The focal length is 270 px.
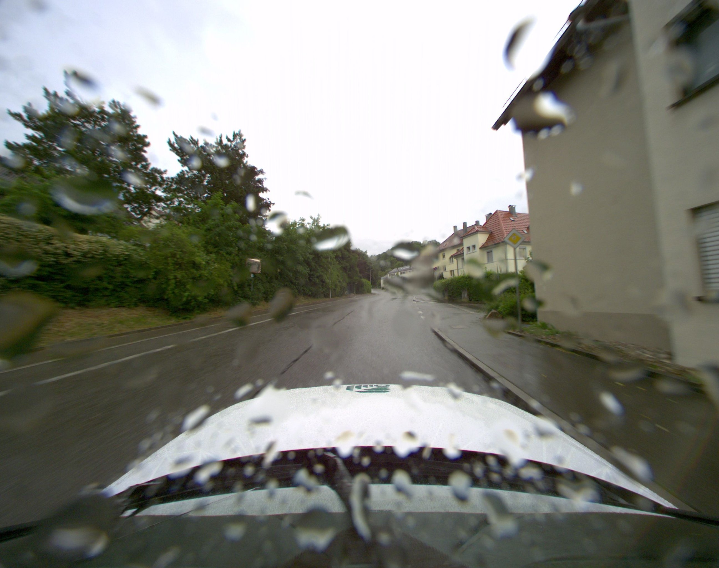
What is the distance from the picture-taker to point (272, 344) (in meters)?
6.97

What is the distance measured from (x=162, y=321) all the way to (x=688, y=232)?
1447 cm

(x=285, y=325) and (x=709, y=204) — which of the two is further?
(x=285, y=325)

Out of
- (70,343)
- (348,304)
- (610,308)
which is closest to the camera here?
(610,308)

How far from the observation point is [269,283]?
65.9ft

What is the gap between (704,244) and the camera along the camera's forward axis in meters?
3.72

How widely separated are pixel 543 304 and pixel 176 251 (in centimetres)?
1395

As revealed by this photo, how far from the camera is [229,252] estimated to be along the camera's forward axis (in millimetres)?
14784

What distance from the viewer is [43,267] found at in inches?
306

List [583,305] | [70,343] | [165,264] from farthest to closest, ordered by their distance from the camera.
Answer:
[165,264]
[70,343]
[583,305]

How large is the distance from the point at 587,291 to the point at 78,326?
13858 mm

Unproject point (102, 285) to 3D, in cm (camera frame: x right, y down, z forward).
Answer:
(-906, 9, 931)

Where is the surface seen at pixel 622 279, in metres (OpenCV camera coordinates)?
(5.01, -0.05, 5.23)

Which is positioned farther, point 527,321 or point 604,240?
point 527,321

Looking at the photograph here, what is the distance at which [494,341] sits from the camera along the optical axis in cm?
673

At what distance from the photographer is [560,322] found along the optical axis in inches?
270

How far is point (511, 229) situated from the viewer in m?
7.31

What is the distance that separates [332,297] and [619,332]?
29506 mm

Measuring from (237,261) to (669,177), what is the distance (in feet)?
55.2

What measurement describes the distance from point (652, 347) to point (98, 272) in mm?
14793

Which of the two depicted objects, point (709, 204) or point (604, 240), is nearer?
point (709, 204)

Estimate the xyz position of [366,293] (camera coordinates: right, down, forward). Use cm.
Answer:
(70, 319, 7941)

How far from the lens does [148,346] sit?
695 cm
